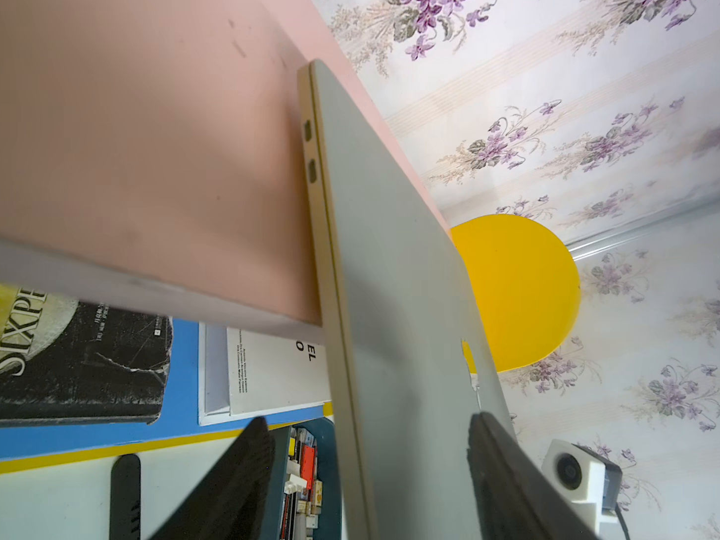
For the white book near 263,375, what's the left/right correction for the gripper, in cm? Left: 12.3 centimetres
If the hand keeps moving straight where it points, how far until the fingertips are level with the dark book near 16,357, in cm? Around 9.9 centimetres
How far does the dark book near 16,357 sit to either side of the jaws, in cm? Left: 23.4 centimetres
How much approach distance remains between the fingertips and the white book near 263,375, in cm? Around 20.3 centimetres
